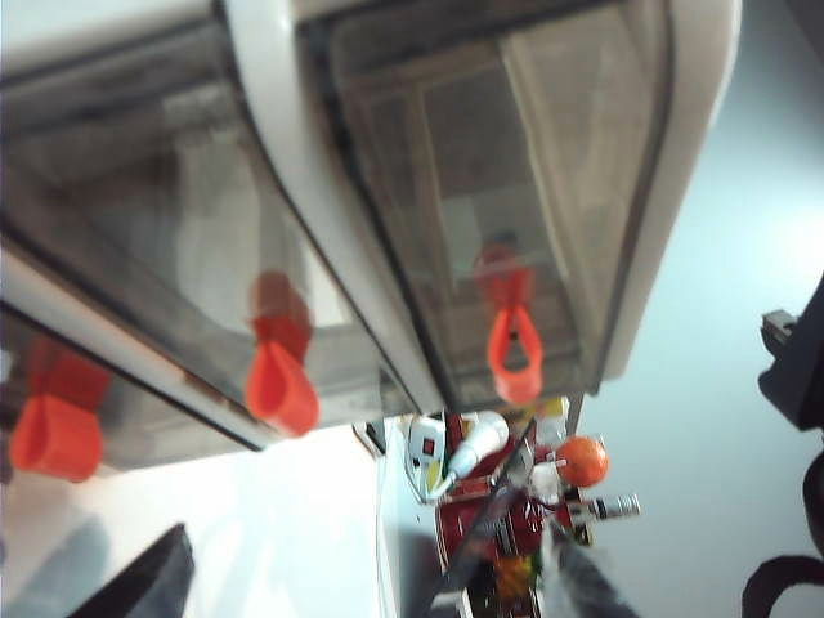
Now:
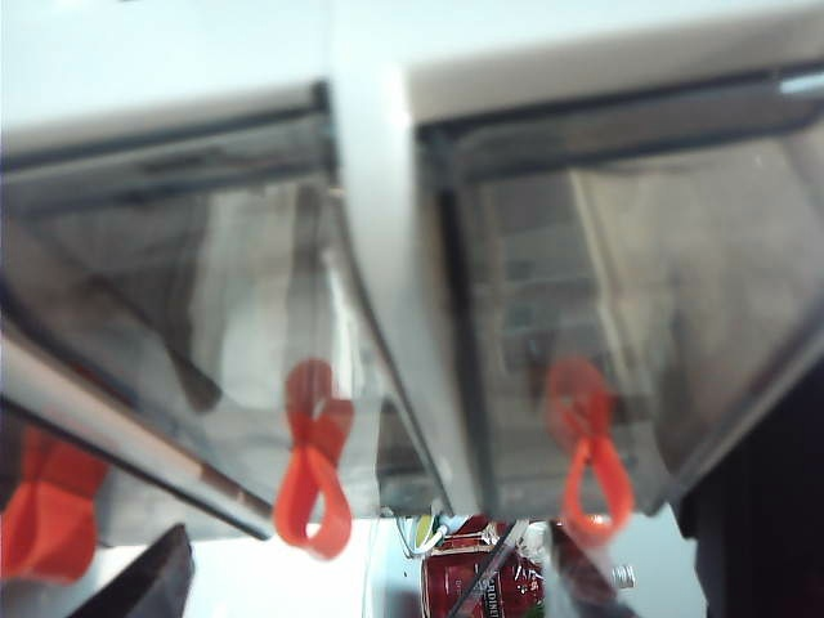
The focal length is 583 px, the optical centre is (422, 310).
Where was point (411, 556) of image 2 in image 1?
[423, 502]
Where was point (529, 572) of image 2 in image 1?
[538, 509]
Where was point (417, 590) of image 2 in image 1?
[433, 535]
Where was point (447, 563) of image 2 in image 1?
[459, 508]
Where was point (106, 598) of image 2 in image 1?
on the gripper
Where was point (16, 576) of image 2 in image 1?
[32, 474]
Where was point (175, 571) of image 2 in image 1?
on the gripper
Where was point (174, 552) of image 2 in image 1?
on the gripper
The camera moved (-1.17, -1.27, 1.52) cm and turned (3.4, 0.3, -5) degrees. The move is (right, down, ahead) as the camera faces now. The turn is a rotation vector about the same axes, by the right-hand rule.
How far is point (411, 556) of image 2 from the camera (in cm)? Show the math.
In image 1: (423, 502)
Lens distortion: small
Without the rotation = (423, 502) rotated by (-3.4, -0.3, 5) degrees = (401, 540)
Parallax in y = 540 - 556 = -16 px
Pixels from centre = 540 - 310 = 230 px
Depth = (focal length * move down - pixels from centre * move ahead) / parallax = (583 * (-1.27) - 230 * 1.52) / (-16) = (-740.41 - 349.6) / (-16) = -1090.01 / (-16) = 68.1 cm
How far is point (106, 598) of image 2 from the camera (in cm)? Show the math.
In image 1: it moves with the camera, so can't triangulate
Depth by eye ~ 7.8 cm
